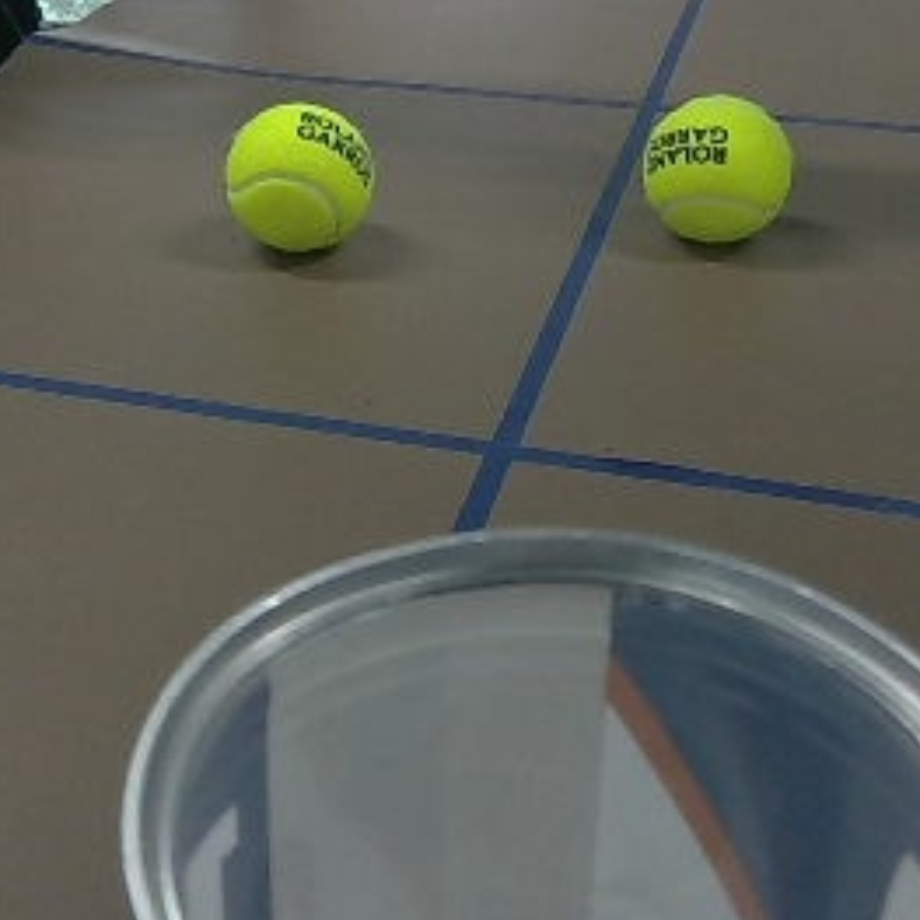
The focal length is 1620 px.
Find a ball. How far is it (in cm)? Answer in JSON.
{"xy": [302, 162], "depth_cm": 72.4}
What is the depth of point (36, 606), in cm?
51.2
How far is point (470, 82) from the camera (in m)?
0.984
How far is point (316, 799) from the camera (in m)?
0.165
